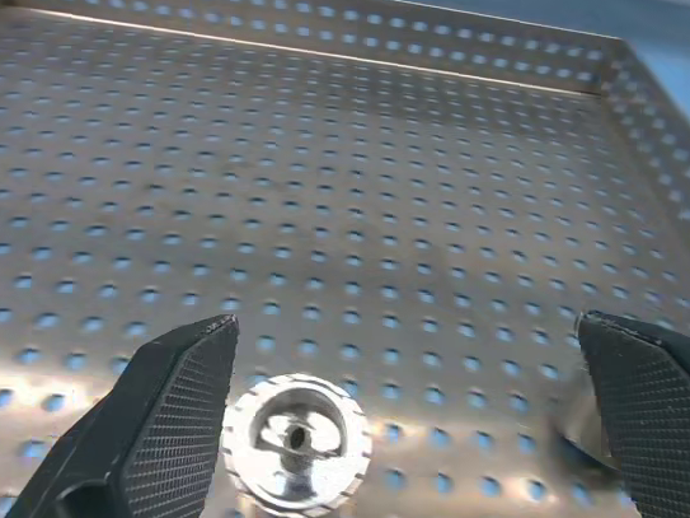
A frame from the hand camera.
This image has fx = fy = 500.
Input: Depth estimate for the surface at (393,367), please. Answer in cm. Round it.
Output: Approximately 18 cm.
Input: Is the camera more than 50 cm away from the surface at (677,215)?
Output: No.
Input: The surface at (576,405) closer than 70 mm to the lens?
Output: No.
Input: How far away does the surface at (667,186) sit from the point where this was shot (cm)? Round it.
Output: Roughly 27 cm from the viewpoint.
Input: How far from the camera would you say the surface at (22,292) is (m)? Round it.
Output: Approximately 0.18 m.
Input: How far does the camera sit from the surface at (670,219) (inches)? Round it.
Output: The surface at (670,219) sits about 10 in away.
